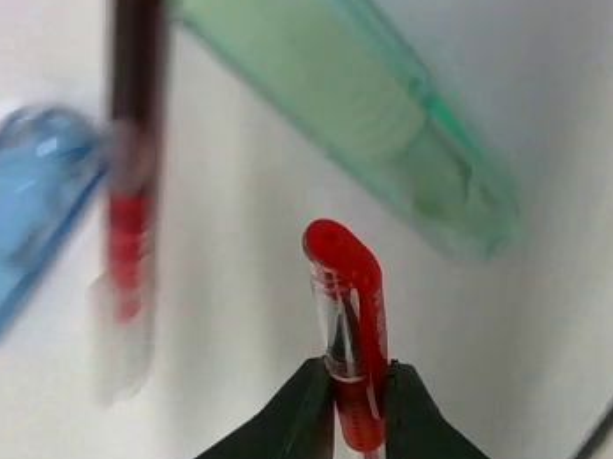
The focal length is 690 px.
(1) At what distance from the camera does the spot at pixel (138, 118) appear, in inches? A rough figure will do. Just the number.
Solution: 6
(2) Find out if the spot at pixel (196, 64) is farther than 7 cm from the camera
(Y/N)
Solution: Y
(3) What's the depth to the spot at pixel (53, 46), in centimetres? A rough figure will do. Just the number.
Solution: 14
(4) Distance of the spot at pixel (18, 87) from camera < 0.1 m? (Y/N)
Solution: N
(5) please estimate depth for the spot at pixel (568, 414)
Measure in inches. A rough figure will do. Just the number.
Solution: 8
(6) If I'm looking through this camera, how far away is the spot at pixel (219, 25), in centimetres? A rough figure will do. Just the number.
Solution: 13
